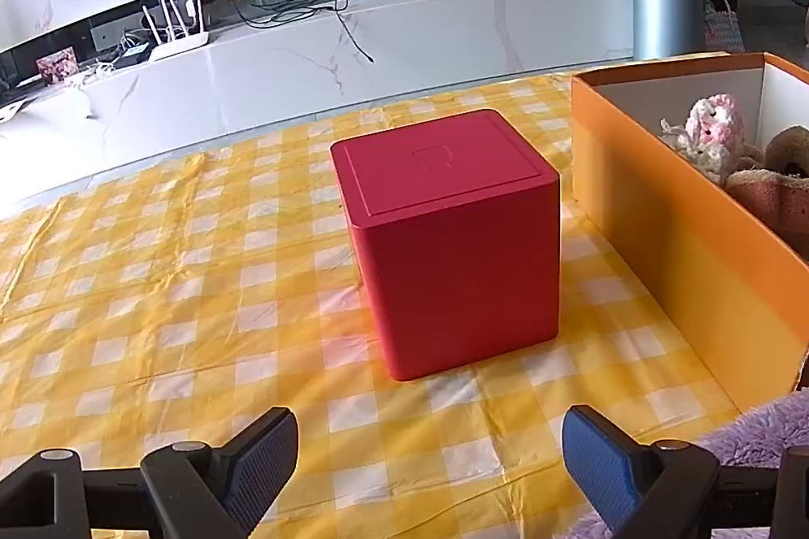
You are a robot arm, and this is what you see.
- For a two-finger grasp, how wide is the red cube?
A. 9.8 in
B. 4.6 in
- B
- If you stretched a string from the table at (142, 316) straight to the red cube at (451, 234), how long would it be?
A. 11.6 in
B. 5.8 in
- A
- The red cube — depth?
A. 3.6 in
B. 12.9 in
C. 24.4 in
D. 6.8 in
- B
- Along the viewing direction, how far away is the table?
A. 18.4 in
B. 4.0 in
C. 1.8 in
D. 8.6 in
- A
